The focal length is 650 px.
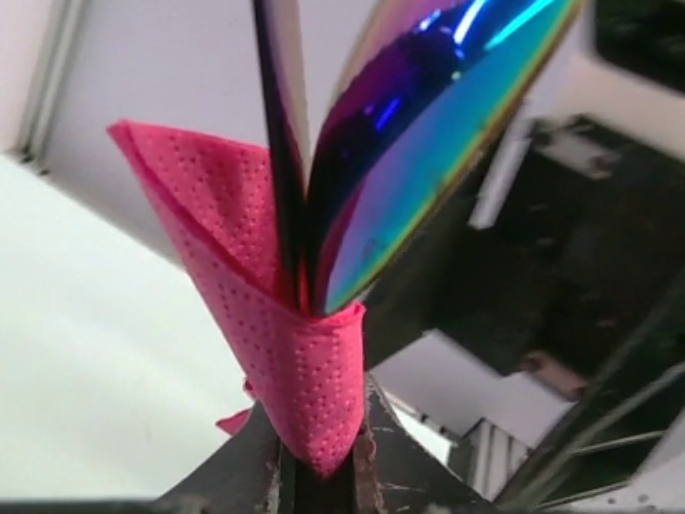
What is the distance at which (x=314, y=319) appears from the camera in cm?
8.4

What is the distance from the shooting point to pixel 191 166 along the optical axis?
85 millimetres

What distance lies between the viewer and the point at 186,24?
0.794m

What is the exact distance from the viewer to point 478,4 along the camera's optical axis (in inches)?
2.71

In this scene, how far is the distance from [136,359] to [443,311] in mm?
482

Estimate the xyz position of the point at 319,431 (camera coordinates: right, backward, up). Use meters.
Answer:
(-0.003, -0.096, -0.026)

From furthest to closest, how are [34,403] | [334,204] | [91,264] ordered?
[91,264] → [34,403] → [334,204]

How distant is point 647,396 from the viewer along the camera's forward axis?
20.0 centimetres

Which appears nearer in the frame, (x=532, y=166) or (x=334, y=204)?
(x=334, y=204)

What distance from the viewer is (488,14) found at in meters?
0.069

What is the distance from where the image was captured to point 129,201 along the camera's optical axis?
0.901 m

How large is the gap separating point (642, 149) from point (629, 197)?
1.6cm

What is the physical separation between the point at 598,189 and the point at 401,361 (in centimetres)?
68.2

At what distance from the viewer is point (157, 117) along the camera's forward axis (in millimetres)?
847

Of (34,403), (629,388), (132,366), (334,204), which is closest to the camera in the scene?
(334,204)

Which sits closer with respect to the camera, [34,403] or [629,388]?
[629,388]

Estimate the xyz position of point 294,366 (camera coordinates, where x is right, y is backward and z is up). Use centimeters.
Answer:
(-0.6, -8.8, -1.5)

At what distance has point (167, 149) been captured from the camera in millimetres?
84

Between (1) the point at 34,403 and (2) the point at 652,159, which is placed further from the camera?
(1) the point at 34,403

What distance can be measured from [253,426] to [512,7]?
74mm

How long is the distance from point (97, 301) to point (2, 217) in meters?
0.154

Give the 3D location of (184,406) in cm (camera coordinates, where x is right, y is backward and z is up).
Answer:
(-16.0, -64.9, -15.1)
